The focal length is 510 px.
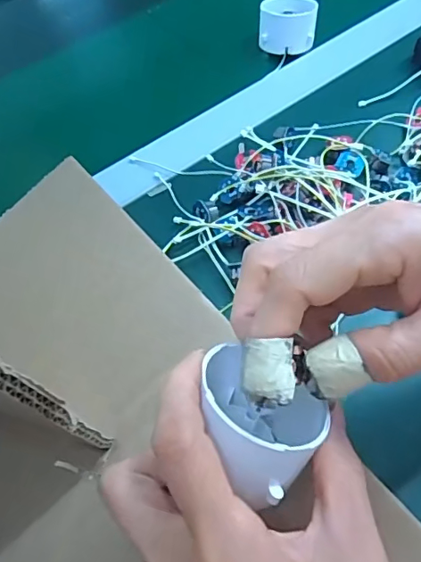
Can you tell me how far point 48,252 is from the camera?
0.298 m

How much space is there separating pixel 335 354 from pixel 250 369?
31mm

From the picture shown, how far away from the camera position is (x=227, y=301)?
34.1 centimetres

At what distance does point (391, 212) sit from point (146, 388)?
0.488ft

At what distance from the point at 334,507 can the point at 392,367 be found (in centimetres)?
5.0

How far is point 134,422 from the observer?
255 millimetres

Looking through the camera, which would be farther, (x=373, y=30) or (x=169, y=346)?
(x=373, y=30)

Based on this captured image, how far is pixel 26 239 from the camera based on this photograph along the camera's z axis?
0.990 ft

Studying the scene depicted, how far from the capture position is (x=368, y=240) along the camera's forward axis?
0.550ft

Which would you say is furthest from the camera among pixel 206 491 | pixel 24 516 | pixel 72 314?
pixel 72 314

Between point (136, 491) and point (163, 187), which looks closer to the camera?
point (136, 491)

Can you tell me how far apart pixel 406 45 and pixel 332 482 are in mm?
408

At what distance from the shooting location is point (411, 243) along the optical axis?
0.167 metres

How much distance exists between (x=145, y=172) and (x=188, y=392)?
24.4 cm

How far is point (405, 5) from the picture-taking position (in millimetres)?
500

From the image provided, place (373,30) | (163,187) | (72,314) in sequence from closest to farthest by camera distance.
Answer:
1. (72,314)
2. (163,187)
3. (373,30)

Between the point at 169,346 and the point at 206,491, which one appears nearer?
the point at 206,491

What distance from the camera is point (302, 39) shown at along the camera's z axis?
44.7 centimetres

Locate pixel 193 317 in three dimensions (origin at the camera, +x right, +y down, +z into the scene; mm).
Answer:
(-10, 18, 265)

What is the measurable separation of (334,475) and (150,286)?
5.26 inches

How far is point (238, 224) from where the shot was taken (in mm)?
345

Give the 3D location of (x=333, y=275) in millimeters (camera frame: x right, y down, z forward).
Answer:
(39, -2, 167)

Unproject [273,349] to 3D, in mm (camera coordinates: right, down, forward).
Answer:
(19, 21, 167)
